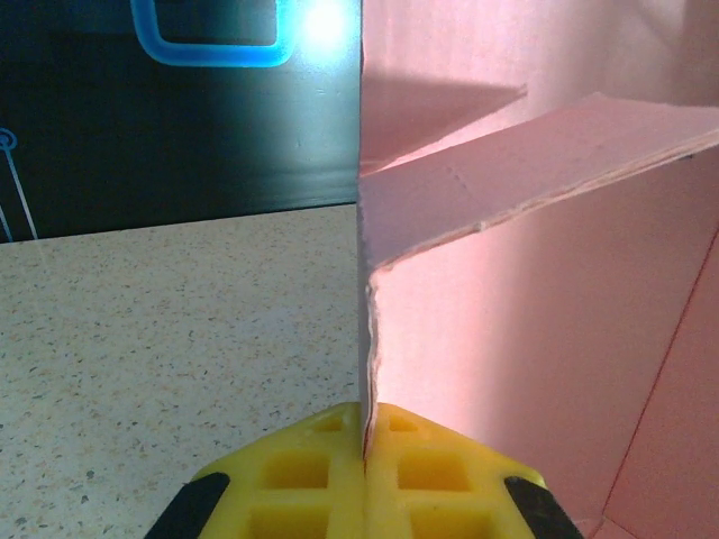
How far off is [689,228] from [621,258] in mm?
18

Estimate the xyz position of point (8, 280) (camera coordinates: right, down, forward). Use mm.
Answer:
(-264, 9, 326)

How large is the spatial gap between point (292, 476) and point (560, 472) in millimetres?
110

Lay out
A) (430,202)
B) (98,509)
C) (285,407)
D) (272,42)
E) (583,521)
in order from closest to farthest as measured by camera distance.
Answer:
(430,202), (583,521), (98,509), (285,407), (272,42)

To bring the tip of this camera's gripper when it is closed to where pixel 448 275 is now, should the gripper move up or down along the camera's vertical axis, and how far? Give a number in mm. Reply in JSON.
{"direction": "up", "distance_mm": 33}

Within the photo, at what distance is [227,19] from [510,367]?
380mm

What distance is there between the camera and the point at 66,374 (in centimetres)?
24.7

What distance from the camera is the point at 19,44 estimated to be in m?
0.323

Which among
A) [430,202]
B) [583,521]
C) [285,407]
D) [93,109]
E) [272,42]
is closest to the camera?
[430,202]

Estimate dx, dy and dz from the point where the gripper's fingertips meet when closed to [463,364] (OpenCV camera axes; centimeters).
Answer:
(2.5, -1.0, 1.7)

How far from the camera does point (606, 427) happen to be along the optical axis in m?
0.138

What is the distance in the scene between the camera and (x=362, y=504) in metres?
0.057

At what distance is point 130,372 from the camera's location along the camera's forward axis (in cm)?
25.1

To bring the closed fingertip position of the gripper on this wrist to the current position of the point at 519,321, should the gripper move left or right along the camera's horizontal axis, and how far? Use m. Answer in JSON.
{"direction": "right", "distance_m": 0.039}

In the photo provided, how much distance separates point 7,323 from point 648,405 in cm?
35.2

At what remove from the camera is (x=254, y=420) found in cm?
22.7

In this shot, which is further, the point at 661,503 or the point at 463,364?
the point at 661,503

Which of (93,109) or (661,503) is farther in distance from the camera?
(93,109)

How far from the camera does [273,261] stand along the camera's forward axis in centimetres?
37.5

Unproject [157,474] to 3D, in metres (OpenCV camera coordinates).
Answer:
(-0.092, 0.094, 0.197)

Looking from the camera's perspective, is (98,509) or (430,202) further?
(98,509)

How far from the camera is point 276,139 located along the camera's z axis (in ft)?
1.420

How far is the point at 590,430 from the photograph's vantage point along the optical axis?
136 millimetres

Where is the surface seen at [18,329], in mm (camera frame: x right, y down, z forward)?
(-219, 39, 277)

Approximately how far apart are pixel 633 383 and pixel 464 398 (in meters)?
0.057

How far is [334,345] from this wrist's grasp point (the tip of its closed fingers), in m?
0.192

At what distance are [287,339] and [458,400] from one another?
18.6cm
